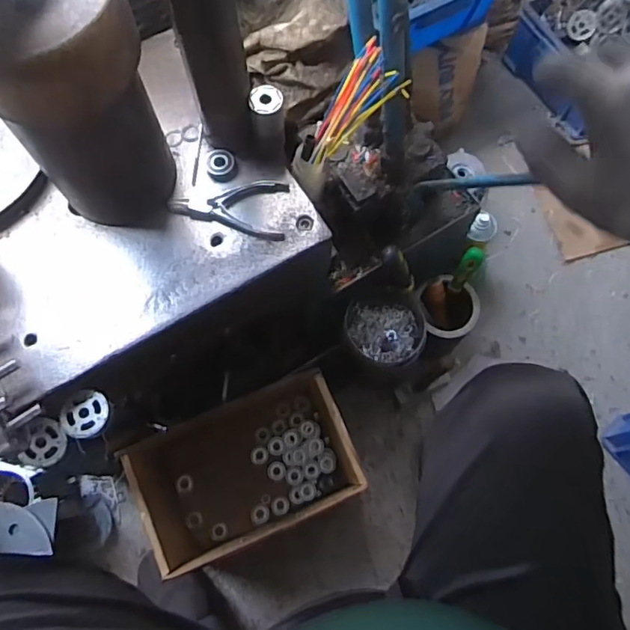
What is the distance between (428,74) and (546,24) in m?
0.305

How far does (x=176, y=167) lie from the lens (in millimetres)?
640

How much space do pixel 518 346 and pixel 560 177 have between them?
2.474 feet

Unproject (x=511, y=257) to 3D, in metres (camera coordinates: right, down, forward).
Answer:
(0.403, -0.118, 1.087)

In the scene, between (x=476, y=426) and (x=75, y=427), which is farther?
(x=75, y=427)

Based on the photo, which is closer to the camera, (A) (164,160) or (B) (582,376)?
(A) (164,160)

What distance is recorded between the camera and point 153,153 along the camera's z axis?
0.575 metres

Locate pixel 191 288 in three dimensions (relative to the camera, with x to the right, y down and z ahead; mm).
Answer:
(-138, -30, 588)

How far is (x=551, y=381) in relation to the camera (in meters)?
0.522

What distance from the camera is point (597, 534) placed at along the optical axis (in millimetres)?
517

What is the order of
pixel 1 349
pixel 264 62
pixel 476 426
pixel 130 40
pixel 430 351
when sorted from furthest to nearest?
pixel 430 351 → pixel 264 62 → pixel 1 349 → pixel 476 426 → pixel 130 40

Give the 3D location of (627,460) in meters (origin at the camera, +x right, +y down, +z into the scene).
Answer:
(0.557, 0.259, 0.944)

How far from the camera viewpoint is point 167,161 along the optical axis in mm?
610

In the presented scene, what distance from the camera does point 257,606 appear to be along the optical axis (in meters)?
0.879

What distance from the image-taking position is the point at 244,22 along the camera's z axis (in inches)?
34.89

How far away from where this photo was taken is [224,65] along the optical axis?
530 millimetres

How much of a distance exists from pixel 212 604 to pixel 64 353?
1.733 feet

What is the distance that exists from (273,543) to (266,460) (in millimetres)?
145

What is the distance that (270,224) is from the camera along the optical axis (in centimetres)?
61.6

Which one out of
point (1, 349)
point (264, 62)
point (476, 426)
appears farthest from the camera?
point (264, 62)

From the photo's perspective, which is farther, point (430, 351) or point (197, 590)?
point (430, 351)

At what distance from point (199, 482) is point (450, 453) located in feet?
1.718

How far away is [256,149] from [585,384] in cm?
76.3
